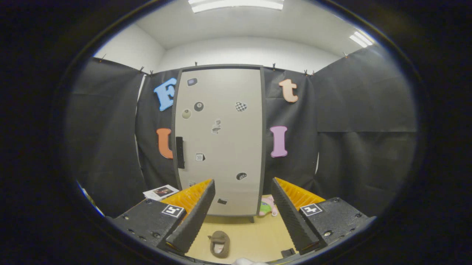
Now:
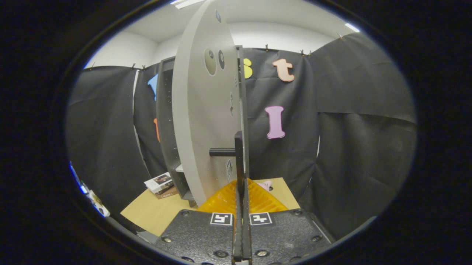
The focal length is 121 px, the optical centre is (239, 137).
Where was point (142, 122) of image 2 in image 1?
[144, 130]
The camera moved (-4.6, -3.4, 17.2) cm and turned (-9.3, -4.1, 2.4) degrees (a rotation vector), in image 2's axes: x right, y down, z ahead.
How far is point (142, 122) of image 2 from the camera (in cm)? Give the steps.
Same point in image 1: (144, 130)
Lens distortion: too large to triangulate
Depth ≈ 94.6 cm
